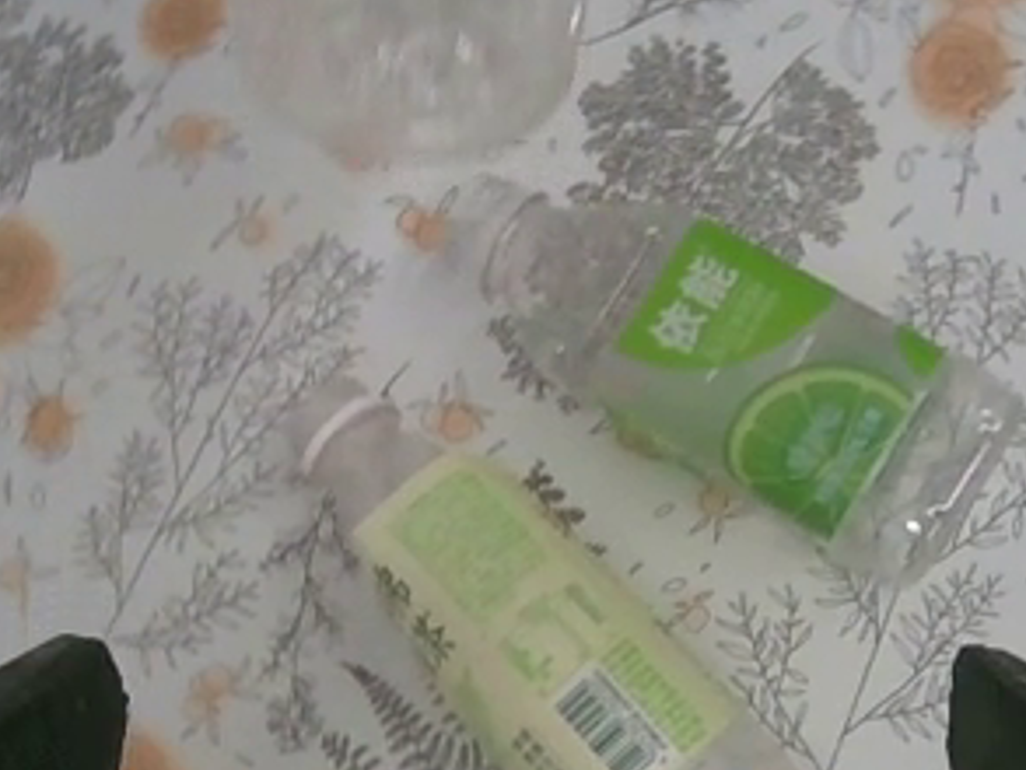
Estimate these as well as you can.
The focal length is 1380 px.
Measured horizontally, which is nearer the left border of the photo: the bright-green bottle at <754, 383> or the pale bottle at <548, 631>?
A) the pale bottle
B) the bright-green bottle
A
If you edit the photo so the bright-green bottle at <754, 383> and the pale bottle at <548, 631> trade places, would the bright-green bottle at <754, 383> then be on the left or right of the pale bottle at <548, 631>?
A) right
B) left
B
